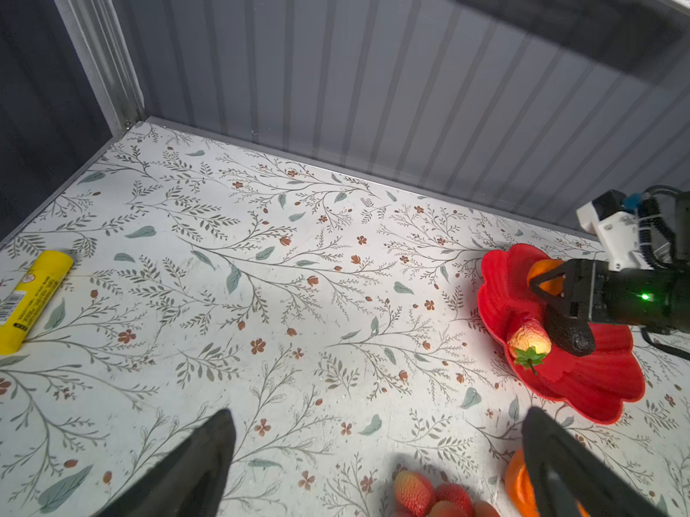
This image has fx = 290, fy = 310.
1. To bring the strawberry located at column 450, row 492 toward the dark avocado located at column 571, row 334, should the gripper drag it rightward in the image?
yes
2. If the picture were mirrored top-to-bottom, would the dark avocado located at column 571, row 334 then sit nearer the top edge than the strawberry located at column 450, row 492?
no
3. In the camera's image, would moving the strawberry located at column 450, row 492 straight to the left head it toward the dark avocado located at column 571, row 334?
no
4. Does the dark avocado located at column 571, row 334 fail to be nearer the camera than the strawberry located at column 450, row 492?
yes
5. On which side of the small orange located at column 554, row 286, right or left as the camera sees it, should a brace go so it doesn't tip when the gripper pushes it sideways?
right
